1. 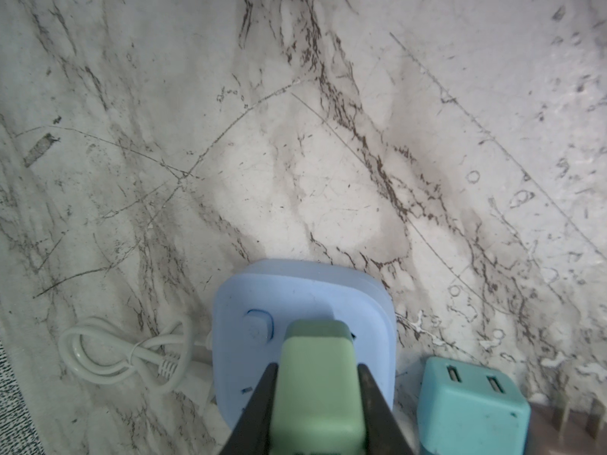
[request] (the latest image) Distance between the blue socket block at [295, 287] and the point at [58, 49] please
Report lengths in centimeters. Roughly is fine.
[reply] Roughly 23 cm
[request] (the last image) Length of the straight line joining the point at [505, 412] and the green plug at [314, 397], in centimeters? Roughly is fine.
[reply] Roughly 10 cm
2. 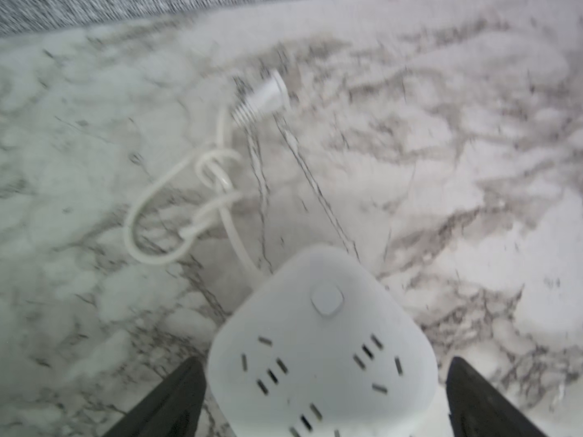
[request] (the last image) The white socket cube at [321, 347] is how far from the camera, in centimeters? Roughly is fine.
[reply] Roughly 14 cm
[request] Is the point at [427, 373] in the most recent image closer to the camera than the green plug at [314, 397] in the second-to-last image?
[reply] Nope
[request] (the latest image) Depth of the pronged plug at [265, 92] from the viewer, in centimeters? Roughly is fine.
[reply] Roughly 20 cm
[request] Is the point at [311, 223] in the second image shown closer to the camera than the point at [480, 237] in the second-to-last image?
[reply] Nope
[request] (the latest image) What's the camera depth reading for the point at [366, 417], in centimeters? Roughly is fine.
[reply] Roughly 13 cm
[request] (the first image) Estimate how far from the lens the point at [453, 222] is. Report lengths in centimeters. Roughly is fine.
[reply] Roughly 12 cm
